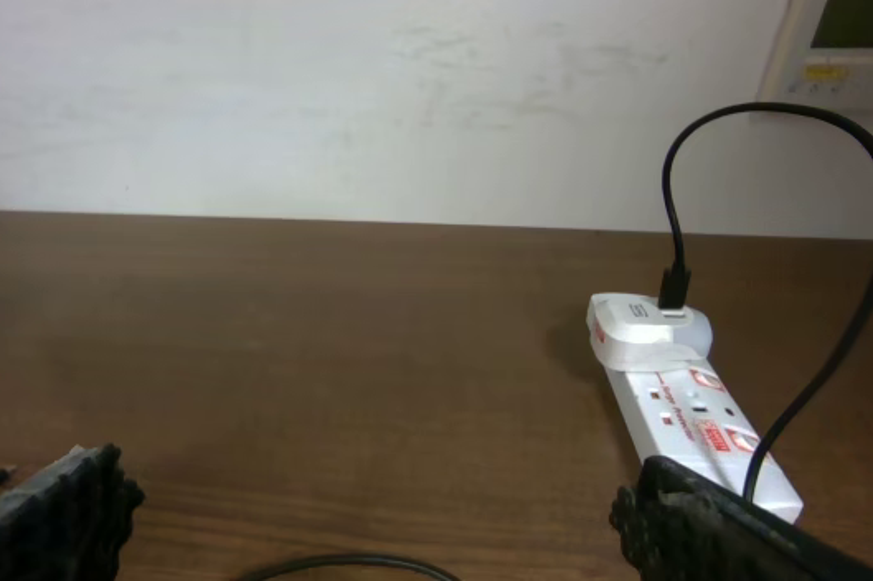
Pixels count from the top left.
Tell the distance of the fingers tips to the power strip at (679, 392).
30.3 centimetres
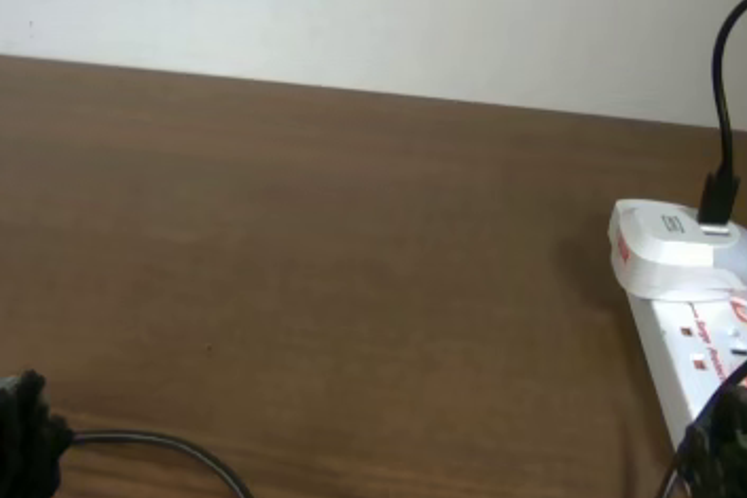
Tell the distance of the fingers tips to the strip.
30.1 centimetres
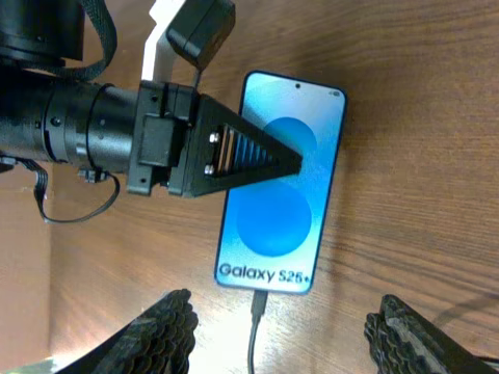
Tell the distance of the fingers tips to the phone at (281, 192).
15.0 centimetres
